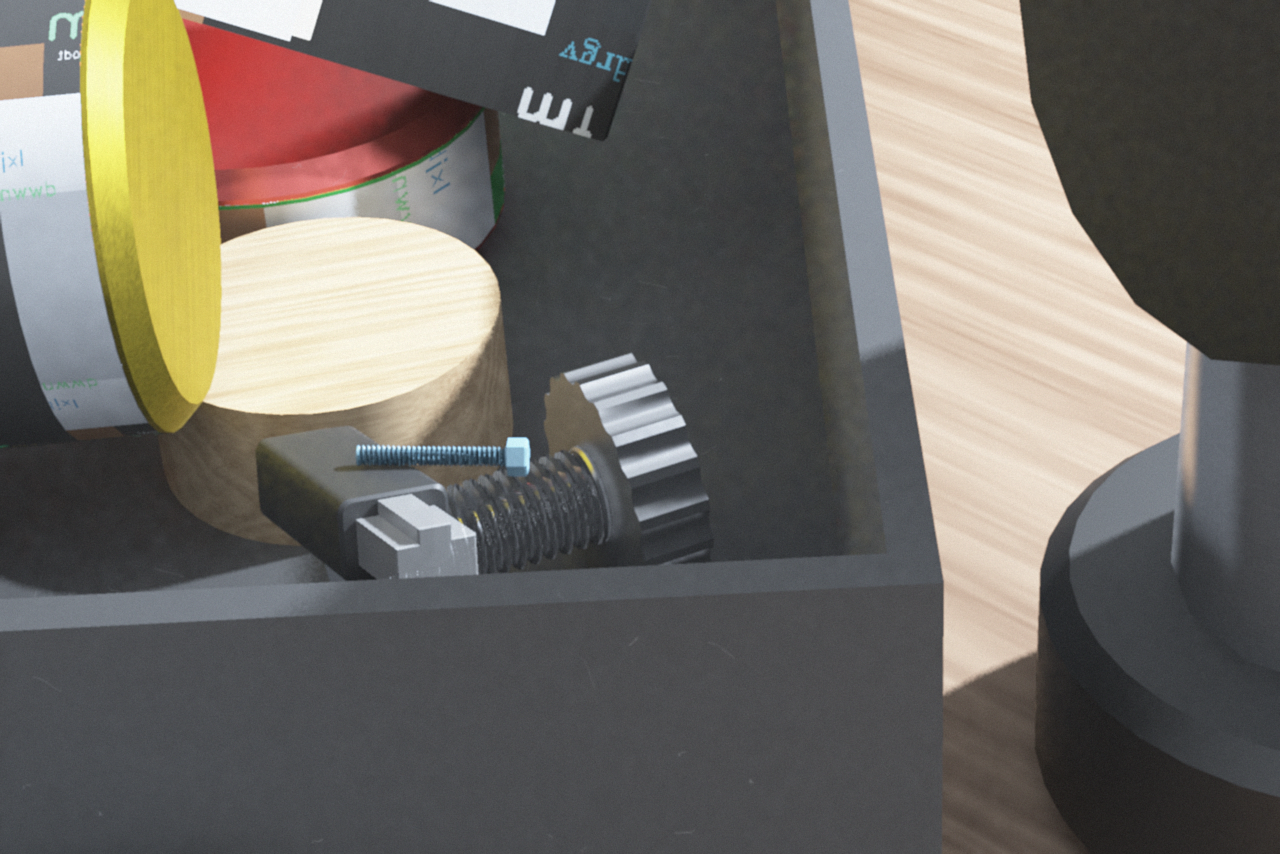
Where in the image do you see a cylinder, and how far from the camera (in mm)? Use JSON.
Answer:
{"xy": [343, 357], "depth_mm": 445}

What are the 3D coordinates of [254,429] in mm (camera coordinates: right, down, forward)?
(-61, 0, 435)

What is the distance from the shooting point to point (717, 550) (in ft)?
1.445

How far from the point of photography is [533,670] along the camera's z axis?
32.3cm

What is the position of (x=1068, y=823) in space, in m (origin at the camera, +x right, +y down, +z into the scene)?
(0.060, 0.055, 0.383)

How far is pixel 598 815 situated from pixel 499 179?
20.8 centimetres

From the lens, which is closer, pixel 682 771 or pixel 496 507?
pixel 682 771

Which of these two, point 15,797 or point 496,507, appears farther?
point 496,507

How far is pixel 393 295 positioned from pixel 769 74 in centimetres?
14.1

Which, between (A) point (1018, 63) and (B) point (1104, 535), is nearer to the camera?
(B) point (1104, 535)

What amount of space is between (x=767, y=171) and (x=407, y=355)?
0.119 metres

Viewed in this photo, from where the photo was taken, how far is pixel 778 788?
1.095ft

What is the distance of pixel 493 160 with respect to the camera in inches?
20.23

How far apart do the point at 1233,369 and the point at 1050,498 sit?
0.110m

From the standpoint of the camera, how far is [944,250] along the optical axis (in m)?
0.516

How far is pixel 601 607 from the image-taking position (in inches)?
12.49

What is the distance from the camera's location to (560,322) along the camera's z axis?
19.61 inches

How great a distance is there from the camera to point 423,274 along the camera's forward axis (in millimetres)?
464
